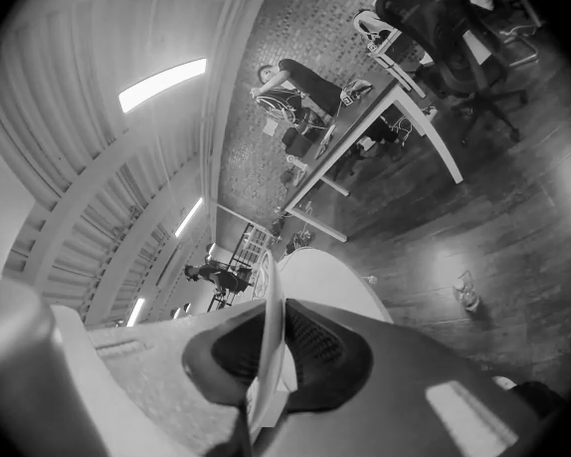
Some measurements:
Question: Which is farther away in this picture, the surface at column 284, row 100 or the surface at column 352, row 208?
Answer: The surface at column 352, row 208, I'd say.

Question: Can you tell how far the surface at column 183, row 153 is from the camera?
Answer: About 8.4 feet from the camera.

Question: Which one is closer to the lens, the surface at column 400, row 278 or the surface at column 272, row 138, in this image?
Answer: The surface at column 400, row 278 is nearer the lens.

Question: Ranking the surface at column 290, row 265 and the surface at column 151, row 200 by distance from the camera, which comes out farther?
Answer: That's the surface at column 151, row 200.

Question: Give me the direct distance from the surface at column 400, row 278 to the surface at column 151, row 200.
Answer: 11.9 feet

